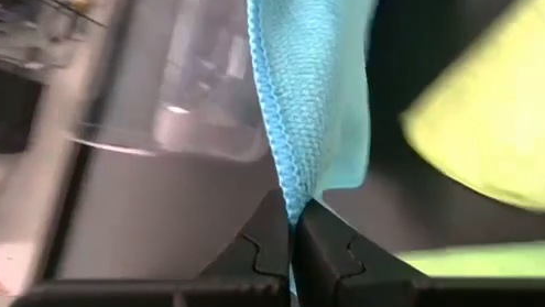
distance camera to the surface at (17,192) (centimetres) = 211.0
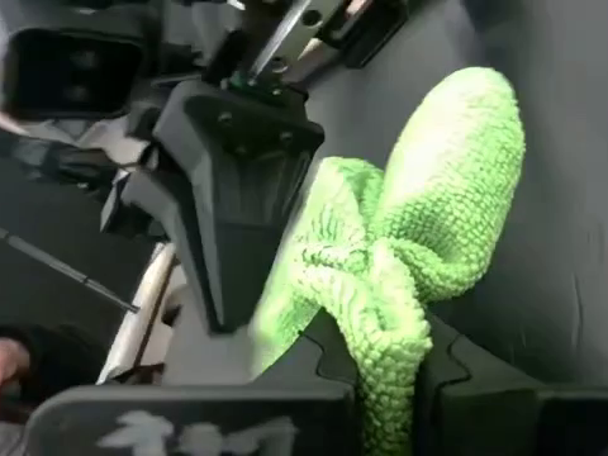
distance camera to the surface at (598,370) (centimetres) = 14.6
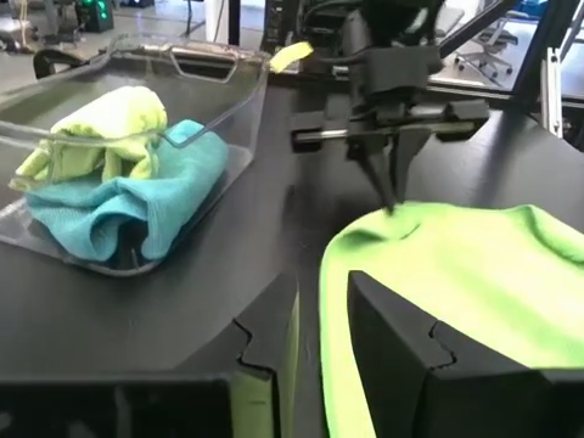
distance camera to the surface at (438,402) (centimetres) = 5.6
